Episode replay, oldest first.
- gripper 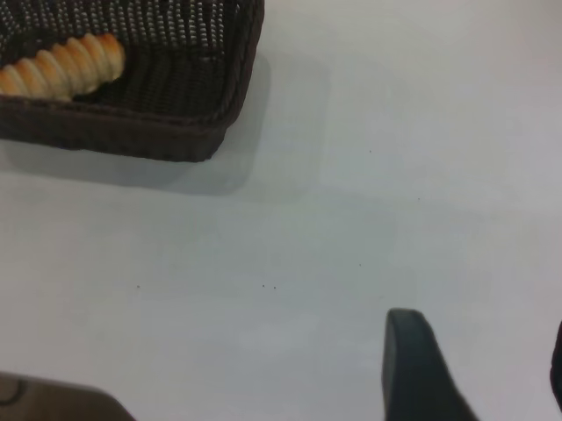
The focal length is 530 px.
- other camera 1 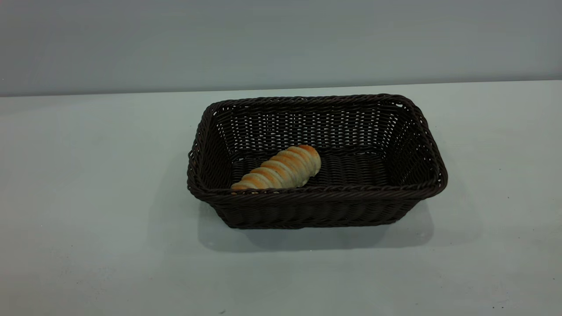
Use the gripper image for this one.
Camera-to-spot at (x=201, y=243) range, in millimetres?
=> It's roughly 479 millimeters from the lens.
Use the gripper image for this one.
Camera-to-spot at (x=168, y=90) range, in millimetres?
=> The spot at (x=168, y=90) sits about 565 millimeters away.
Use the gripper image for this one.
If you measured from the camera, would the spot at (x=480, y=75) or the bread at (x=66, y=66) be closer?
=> The bread at (x=66, y=66) is nearer the lens.
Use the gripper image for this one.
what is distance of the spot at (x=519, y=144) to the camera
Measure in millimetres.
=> It's roughly 540 millimeters from the lens.
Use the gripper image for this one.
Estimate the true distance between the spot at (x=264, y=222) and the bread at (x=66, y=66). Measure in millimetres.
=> It's about 231 millimeters.
